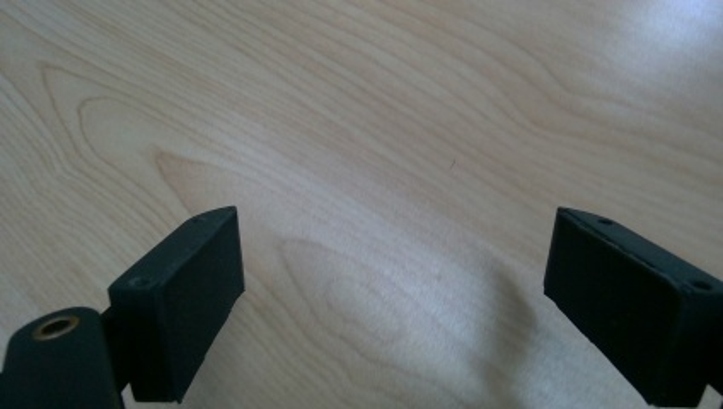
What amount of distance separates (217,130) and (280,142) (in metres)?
0.024

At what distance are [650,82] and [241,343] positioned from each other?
18.4 cm

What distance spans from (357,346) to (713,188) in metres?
0.135

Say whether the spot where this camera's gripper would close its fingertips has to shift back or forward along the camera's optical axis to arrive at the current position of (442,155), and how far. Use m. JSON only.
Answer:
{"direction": "forward", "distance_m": 0.020}

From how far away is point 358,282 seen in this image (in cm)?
11.0

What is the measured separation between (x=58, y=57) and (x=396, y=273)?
16.3cm

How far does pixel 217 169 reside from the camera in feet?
0.417

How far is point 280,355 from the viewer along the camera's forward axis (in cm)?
10.0

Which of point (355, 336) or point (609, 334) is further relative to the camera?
point (355, 336)

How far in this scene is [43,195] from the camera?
0.121 meters

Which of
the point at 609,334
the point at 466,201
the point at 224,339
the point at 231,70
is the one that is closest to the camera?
the point at 609,334

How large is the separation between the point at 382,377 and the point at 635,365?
0.056 metres

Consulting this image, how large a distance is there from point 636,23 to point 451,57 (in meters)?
0.093

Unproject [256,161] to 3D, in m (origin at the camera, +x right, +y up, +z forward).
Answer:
(-0.036, 0.016, 0.129)

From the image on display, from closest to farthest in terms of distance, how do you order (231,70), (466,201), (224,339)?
(224,339)
(466,201)
(231,70)

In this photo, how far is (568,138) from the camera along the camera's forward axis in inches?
5.40

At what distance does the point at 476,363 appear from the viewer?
0.327 ft

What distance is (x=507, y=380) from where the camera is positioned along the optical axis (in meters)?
0.098

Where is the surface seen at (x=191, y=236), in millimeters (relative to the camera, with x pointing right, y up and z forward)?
(-35, -6, 77)

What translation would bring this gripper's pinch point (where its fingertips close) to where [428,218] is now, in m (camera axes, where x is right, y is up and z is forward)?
(0.013, 0.004, 0.007)

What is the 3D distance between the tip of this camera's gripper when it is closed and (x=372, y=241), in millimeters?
7

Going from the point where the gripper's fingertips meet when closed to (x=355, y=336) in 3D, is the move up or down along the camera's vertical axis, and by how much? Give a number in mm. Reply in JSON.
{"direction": "down", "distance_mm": 28}

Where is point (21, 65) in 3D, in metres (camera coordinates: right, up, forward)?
(-0.137, 0.057, 0.149)

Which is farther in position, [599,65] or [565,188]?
[599,65]

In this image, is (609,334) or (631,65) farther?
(631,65)

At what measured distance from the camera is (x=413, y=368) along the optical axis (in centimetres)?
9.9

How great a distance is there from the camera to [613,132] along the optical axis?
0.457ft
